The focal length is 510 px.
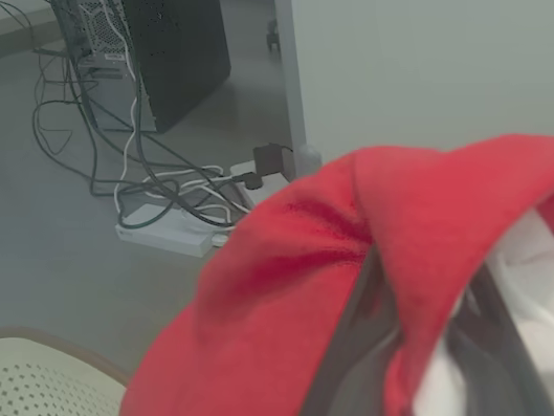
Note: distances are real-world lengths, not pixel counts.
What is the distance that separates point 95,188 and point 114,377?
84.4cm

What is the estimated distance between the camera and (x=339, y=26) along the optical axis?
2.264 ft

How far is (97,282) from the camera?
1.061 metres

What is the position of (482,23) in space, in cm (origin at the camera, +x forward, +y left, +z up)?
(57.0, -23.5, 21.9)

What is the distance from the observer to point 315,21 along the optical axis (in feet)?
2.326

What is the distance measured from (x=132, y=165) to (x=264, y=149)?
35.5cm

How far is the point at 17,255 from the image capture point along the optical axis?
1187mm

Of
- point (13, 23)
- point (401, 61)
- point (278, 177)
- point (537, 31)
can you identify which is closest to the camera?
point (537, 31)

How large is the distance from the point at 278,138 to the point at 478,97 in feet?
3.086

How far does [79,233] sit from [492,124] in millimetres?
910

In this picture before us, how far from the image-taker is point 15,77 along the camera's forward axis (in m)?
2.200

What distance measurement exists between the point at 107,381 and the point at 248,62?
170.7cm

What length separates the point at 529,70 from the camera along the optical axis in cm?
56.1

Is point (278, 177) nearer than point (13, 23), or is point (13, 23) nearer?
point (278, 177)

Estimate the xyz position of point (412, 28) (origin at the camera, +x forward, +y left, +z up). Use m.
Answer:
(0.629, -0.164, 0.225)

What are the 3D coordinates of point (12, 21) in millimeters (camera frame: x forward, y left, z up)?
(2432, 1035, 751)

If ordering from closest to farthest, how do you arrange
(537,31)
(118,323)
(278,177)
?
(537,31)
(118,323)
(278,177)

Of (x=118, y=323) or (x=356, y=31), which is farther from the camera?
(x=118, y=323)

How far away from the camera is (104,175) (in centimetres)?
142.2

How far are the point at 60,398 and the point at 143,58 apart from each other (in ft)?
3.234

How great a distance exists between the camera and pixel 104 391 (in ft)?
2.086

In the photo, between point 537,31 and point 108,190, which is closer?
point 537,31

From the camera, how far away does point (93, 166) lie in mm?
1479
